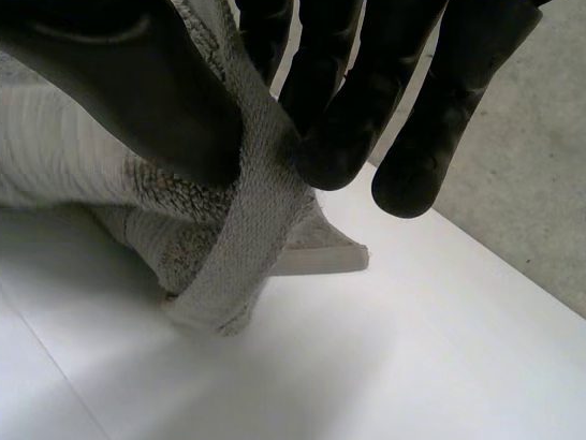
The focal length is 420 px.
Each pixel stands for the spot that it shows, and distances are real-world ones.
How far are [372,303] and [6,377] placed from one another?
0.26 metres

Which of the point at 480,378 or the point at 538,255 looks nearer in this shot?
the point at 480,378

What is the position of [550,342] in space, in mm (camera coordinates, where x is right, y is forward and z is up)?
(267, 448, -128)

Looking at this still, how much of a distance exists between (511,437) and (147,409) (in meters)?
0.25

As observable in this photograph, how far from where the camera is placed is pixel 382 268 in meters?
0.41

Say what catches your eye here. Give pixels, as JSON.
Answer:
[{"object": "towel", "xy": [245, 215]}]

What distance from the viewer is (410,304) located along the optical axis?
0.38 metres

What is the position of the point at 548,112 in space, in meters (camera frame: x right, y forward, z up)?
(0.311, 0.525, 0.131)

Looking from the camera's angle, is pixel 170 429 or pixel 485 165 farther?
pixel 485 165

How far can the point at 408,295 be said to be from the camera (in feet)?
1.29

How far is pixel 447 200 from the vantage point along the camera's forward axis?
1.974 feet

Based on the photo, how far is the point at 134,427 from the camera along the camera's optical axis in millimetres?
189

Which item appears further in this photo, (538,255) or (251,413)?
(538,255)

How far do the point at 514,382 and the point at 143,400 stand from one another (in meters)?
0.31

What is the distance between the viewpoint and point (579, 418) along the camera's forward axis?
14.22 inches

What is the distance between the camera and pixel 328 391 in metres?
0.26

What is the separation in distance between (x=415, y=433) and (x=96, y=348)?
0.20 metres

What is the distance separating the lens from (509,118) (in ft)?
1.79
